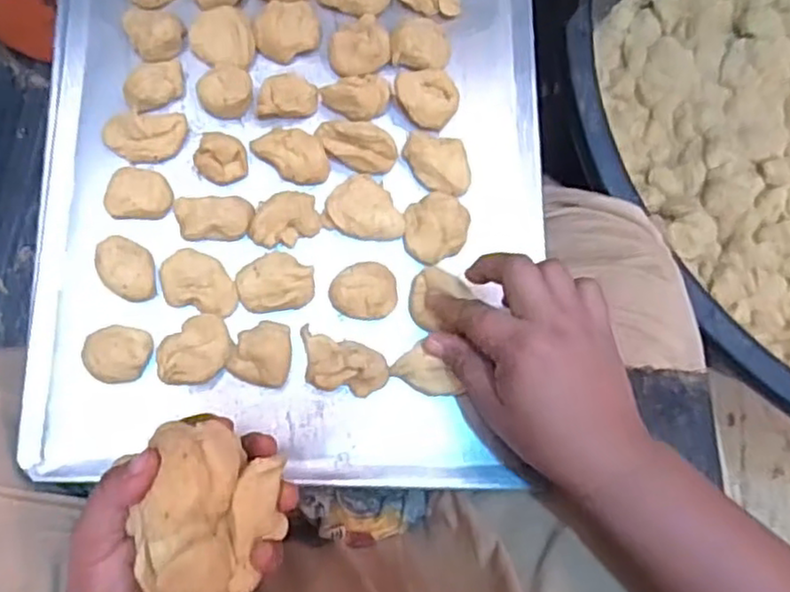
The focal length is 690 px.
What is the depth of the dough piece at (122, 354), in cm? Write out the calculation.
Edges: (81, 353), (152, 352)
True span ≈ 4.4 cm
Apparent span = sqrt((152 - 81)^2 + (353 - 352)^2) = 71 px
Distance = focal length * true span / apparent span = 690 * 4.4 / 71 = 42.8 cm
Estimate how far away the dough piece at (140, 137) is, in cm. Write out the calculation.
Edges: (102, 134), (187, 137)
True span ≈ 5.6 cm
Apparent span = sqrt((187 - 102)^2 + (137 - 134)^2) = 85 px
Distance = focal length * true span / apparent span = 690 * 5.6 / 85 = 45.5 cm
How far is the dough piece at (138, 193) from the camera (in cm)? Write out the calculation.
Edges: (103, 197), (173, 197)
True span ≈ 4.6 cm
Apparent span = 173 - 103 = 70 px
Distance = focal length * true span / apparent span = 690 * 4.6 / 70 = 45.3 cm
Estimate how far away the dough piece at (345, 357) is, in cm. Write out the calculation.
Edges: (305, 351), (389, 377)
True span ≈ 5.4 cm
Apparent span = sqrt((389 - 305)^2 + (377 - 351)^2) = 88 px
Distance = focal length * true span / apparent span = 690 * 5.4 / 88 = 42.3 cm
